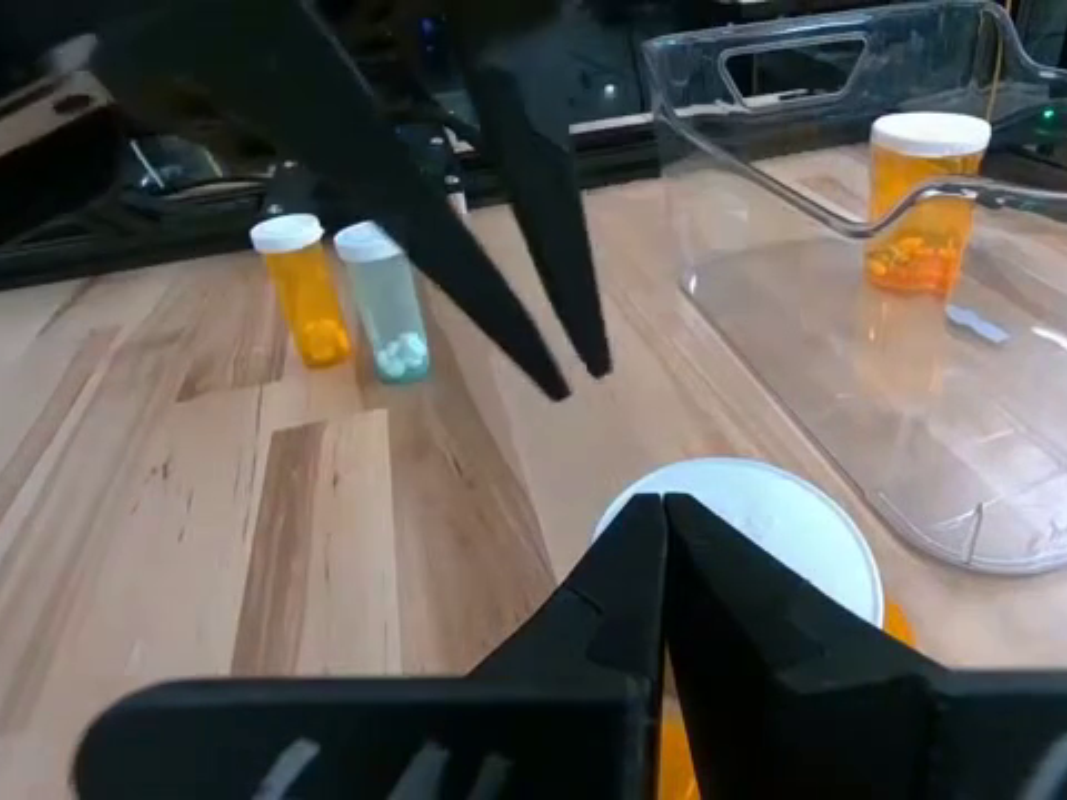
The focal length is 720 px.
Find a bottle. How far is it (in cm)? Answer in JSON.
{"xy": [287, 245], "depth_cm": 27.8}
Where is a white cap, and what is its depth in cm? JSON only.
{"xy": [925, 134], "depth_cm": 29.8}
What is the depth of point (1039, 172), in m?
0.39
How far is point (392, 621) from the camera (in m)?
0.19
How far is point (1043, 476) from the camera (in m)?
0.21
